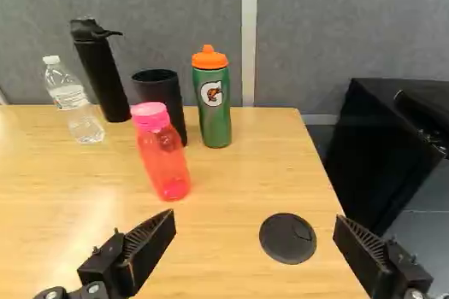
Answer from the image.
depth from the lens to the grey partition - 0.594 m
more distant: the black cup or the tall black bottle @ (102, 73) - the tall black bottle
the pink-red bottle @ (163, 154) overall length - 0.183 m
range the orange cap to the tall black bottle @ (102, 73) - 0.336 m
